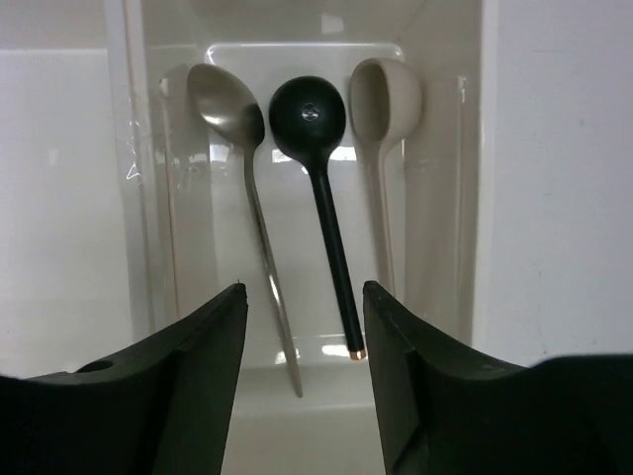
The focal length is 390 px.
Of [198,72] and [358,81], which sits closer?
[198,72]

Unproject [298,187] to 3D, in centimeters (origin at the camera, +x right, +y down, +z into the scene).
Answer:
(-1.3, -3.3, 24.3)

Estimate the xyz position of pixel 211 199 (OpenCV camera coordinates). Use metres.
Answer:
(-0.065, -0.025, 0.237)

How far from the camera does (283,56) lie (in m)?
0.231

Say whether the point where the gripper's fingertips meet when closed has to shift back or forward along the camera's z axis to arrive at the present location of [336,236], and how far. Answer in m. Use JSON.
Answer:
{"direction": "forward", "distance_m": 0.093}

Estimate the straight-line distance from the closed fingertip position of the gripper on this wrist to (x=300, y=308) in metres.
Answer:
0.107

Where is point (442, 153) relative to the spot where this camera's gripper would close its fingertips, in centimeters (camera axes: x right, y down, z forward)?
(6.6, -6.2, 4.3)

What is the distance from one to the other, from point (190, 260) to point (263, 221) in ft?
0.198

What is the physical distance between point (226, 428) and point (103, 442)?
6.4 cm

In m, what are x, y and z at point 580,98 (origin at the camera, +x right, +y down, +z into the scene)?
(0.172, -0.093, 0.253)

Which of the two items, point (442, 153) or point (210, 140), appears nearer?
point (442, 153)

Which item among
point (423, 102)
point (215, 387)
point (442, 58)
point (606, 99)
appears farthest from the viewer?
point (606, 99)

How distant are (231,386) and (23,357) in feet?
0.657

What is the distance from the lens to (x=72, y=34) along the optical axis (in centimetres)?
20.3

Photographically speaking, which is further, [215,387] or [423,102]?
[423,102]

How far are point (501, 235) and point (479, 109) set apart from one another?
128 millimetres

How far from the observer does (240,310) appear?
0.135 metres

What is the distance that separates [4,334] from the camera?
0.782 feet

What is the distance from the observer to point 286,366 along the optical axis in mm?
258

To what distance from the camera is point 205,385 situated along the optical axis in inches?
3.71

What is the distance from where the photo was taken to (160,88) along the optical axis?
158 mm

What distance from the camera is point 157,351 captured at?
0.273ft

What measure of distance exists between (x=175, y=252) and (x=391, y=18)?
16.4 cm

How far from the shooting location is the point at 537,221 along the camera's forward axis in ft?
0.858

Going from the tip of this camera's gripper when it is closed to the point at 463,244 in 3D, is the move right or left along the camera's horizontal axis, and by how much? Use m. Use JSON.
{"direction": "right", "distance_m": 0.070}

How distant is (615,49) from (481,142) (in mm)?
178

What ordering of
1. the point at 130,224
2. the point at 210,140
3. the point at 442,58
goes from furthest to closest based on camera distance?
the point at 210,140, the point at 442,58, the point at 130,224
